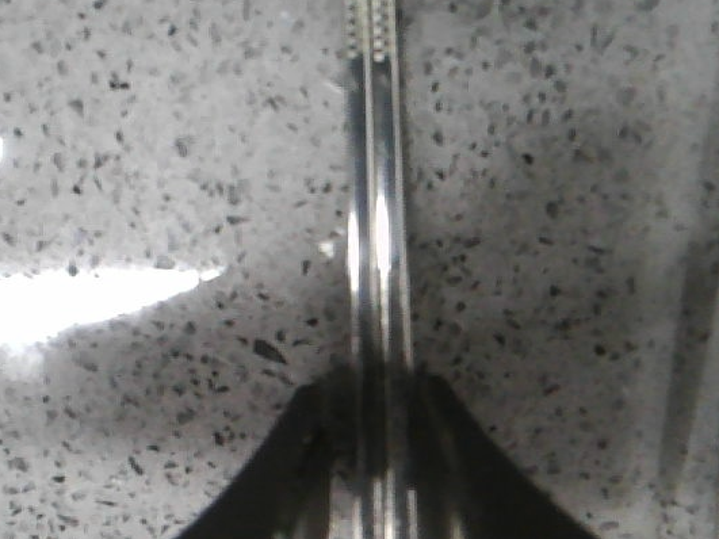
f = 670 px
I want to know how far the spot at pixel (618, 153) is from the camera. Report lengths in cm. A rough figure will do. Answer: It's 12 cm away.
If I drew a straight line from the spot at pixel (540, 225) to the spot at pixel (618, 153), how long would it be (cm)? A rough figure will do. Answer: About 2 cm apart.
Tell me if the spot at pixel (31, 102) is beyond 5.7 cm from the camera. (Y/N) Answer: Y
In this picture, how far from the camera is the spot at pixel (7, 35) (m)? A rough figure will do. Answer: Roughly 0.11 m.
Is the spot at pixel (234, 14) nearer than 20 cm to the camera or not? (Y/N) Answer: Y
